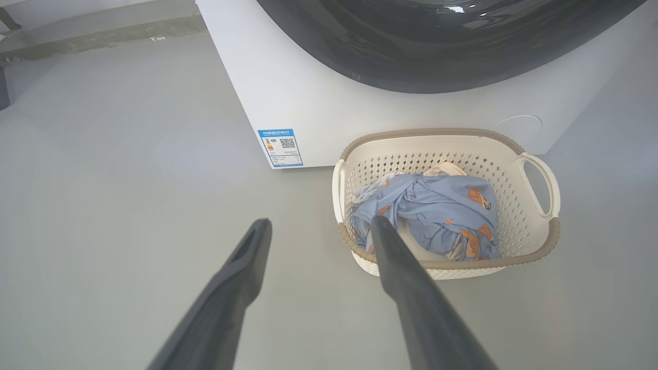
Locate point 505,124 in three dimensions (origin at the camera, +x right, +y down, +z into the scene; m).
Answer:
(0.306, -0.098, 0.430)

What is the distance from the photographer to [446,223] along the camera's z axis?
1.197 ft

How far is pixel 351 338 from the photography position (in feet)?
1.226

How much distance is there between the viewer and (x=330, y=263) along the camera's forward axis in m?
0.441

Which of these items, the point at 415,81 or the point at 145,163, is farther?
the point at 145,163

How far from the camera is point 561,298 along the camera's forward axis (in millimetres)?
368

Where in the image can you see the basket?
(514, 257)

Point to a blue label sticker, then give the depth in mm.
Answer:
(280, 147), 487 mm

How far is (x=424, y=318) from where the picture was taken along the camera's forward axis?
0.216ft

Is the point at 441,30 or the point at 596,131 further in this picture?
the point at 596,131

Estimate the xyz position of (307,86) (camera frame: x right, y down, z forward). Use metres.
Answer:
(-0.031, -0.139, 0.373)

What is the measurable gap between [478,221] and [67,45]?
1.464 meters

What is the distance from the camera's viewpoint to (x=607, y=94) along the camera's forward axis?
60.8 centimetres

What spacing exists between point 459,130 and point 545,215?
167mm

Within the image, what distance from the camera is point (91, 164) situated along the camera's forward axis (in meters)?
0.635

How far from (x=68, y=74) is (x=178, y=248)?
0.976 m

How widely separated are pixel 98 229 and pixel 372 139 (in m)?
0.599

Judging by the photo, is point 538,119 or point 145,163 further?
point 145,163

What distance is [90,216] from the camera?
54.8 centimetres
